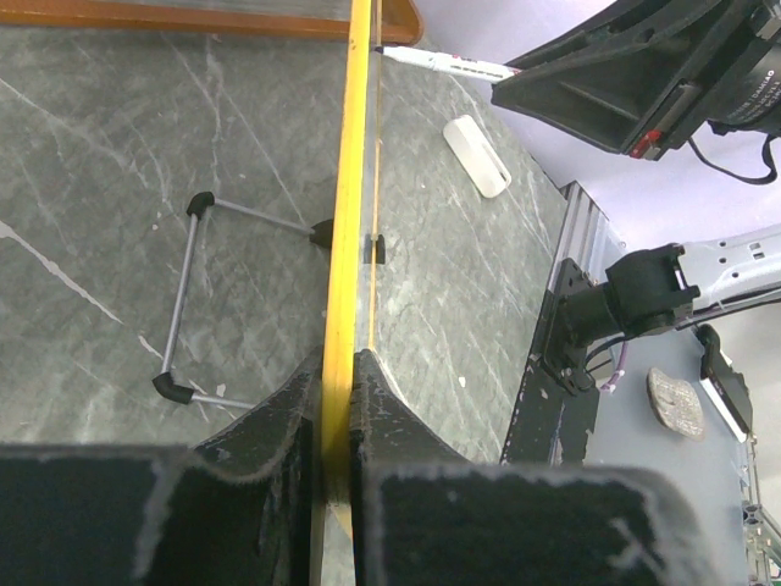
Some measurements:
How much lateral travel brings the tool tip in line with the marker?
Right 4.6 cm.
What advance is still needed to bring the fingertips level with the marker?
About 20.5 cm.
